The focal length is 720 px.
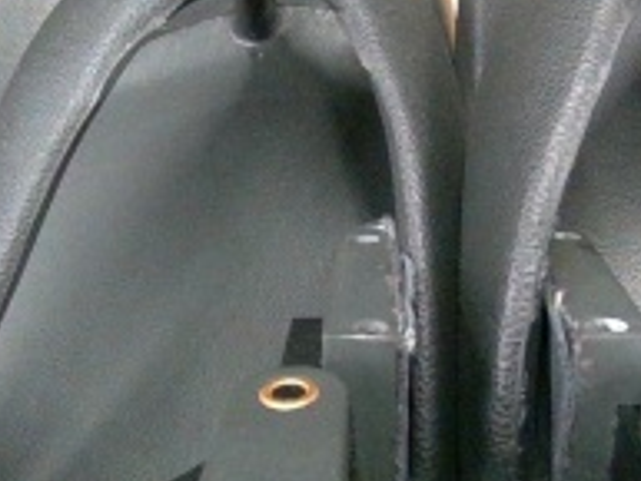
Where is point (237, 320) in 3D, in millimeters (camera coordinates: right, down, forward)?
(-18, 18, 164)

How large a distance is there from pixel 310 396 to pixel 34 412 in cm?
11.2

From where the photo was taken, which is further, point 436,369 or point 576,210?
point 576,210

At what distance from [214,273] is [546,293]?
0.319 feet

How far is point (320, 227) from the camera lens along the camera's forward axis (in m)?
0.16

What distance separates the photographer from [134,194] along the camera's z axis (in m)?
0.18

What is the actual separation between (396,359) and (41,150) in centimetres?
6.9

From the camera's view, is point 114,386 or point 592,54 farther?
point 114,386

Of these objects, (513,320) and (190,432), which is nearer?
(513,320)

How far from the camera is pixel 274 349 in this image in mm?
155

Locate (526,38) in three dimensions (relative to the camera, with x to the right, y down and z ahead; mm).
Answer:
(27, -26, 92)

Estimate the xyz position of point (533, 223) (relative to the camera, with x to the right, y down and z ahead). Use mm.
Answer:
(27, -2, 88)

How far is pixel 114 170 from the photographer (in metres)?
0.18

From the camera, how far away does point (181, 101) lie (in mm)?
175

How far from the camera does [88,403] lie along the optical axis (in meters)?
0.17

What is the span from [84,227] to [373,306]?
113 millimetres

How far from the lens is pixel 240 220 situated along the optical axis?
169mm

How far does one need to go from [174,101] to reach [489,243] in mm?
106

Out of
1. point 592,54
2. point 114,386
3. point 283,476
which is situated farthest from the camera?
point 114,386

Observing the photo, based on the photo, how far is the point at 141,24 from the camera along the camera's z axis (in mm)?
100

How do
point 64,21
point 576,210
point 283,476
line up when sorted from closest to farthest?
point 283,476 → point 64,21 → point 576,210

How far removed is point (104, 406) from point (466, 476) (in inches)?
4.05

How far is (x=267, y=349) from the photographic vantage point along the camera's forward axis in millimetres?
157
